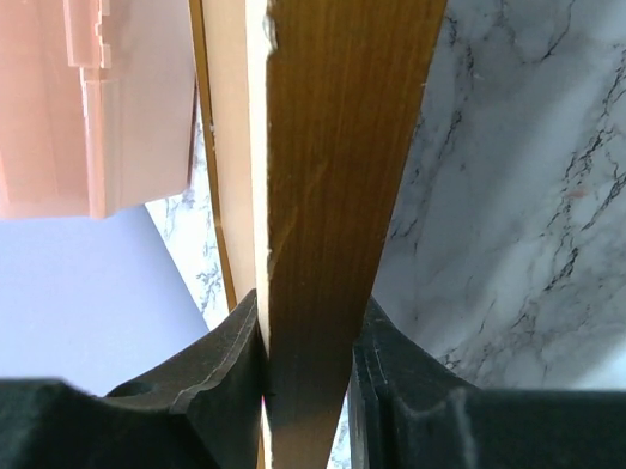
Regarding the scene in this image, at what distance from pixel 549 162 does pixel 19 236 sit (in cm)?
74.3

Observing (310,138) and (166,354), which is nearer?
(310,138)

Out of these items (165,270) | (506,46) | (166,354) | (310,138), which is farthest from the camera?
(165,270)

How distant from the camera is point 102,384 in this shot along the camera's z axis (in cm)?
60.7

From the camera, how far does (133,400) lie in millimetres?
67

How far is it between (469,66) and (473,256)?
111 millimetres

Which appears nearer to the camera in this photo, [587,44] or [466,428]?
[466,428]

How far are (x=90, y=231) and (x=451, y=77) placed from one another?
0.665m

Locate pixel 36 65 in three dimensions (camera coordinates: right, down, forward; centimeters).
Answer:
(-24.4, -14.9, 42.4)

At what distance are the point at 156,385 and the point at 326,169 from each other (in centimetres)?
4.4

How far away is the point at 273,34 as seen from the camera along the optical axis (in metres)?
0.056

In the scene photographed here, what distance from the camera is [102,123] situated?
1.548 feet

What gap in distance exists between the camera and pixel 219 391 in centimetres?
7.5

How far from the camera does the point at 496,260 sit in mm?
269

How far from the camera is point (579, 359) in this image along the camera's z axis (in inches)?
9.44

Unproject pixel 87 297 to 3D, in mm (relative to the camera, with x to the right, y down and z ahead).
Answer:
(-323, 91, 685)

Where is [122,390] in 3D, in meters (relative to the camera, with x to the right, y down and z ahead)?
(-0.029, 0.024, 0.073)

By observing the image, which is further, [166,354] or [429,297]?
[166,354]

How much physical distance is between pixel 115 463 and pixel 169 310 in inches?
27.60

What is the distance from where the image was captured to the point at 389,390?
7.0 centimetres

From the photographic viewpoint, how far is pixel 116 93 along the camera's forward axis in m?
0.468

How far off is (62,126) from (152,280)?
32.6cm

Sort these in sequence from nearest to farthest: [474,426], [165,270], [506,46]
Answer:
[474,426]
[506,46]
[165,270]
